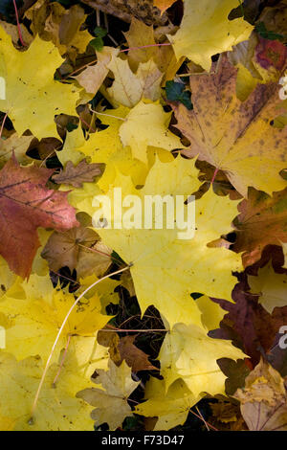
> When you look at this photo, can you tell me which of the two, the green leaf seen at <178, 94> or the maple leaf seen at <170, 251>, is positioned farther away from the camera that took it?
the green leaf
> How far is the brown maple leaf seen at <77, 173> from me, looking through this camera? Write numbers in words.
five hundred eighty-four millimetres
> distance camera the decaying leaf seen at <110, 395>
Write numbers in words.
five hundred seventy-six millimetres
> Along the viewing direction, how far away is the spot at <205, 356>? Write numbers in words.
five hundred forty-four millimetres
> Looking at this photo, what's the depth of the fallen leaf seen at <195, 359>? Write numbers in words.
five hundred forty-three millimetres
